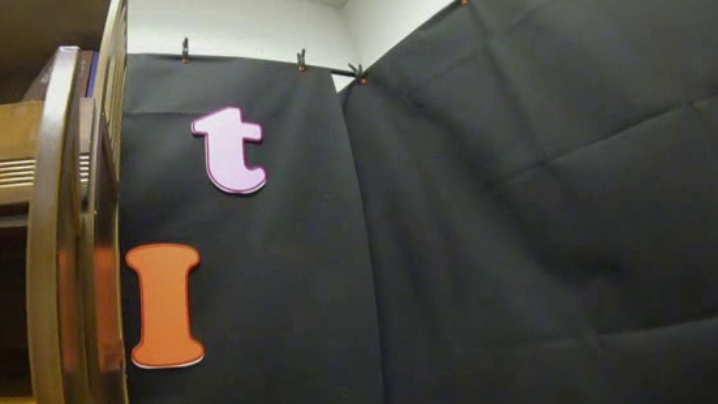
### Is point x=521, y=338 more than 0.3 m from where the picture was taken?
yes

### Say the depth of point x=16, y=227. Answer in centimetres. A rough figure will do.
Estimated at 34 cm.

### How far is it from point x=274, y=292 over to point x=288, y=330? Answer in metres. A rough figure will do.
Straight line: 0.11 m.

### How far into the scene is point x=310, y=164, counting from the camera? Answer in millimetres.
Maybe 1220 mm.

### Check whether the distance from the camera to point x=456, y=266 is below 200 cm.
yes

